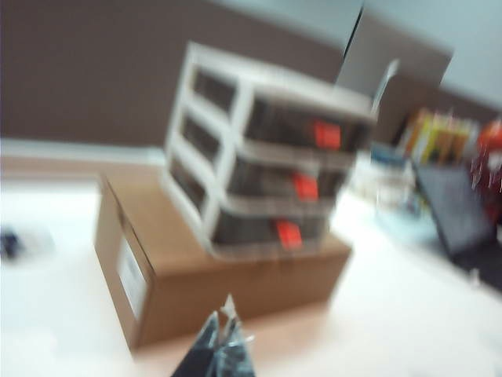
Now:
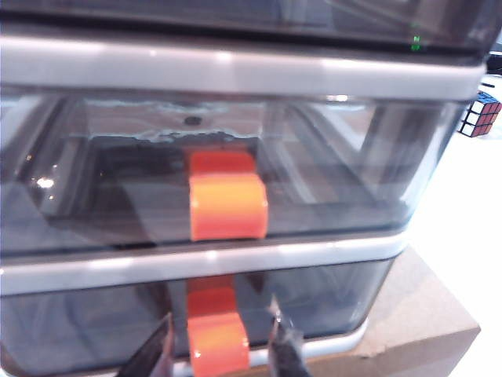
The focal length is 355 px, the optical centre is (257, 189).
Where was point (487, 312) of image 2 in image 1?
[356, 271]
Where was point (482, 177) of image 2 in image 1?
[346, 209]
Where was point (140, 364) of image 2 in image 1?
on the gripper
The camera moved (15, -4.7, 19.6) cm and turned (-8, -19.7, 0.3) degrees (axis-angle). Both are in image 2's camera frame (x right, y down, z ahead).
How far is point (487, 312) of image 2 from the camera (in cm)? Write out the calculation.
In image 1: (356, 271)
Lens distortion: small
Without the rotation = (356, 271) rotated by (8, 19.7, -0.3) degrees = (504, 228)
Shift in y = 228 - 312 = -84 px
Pixels from centre = 228 - 189 = 39 px
Depth = (focal length · move down - pixels from centre · move ahead) / shift = (355 · (-4.7) - 39 · 19.6) / (-84) = (-1668.5 - 764.4) / (-84) = -2432.9 / (-84) = 29.0 cm
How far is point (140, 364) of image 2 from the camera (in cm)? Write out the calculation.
In image 1: it moves with the camera, so can't triangulate
Estimated depth ≈ 7.8 cm
